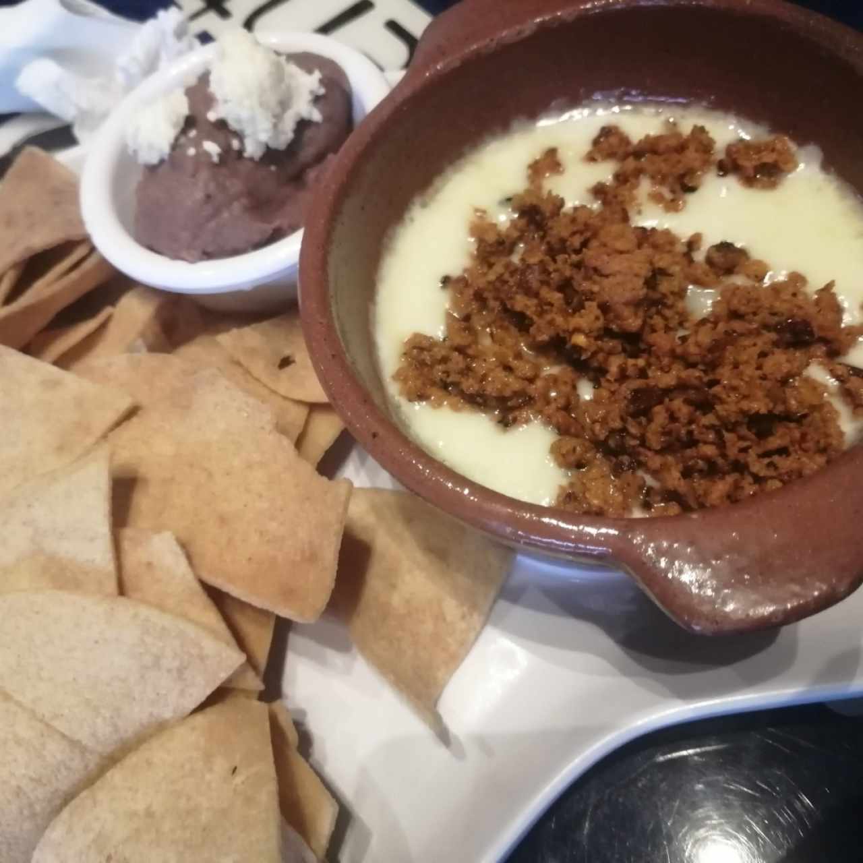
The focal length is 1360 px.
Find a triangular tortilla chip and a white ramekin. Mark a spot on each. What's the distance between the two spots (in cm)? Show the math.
Triangular tortilla chip: at (233, 495), depth ≈ 28.0 cm
White ramekin: at (123, 178), depth ≈ 31.9 cm
Difference across the image ≈ 7.9 cm
Depth difference = 31.9 − 28.0 = 3.9 cm
Total distance = √(difference across the image² + depth difference²) = √(7.9² + 3.9²) = 8.8 cm
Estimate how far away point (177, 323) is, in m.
0.321
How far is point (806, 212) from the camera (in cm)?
26.8
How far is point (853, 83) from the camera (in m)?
0.261
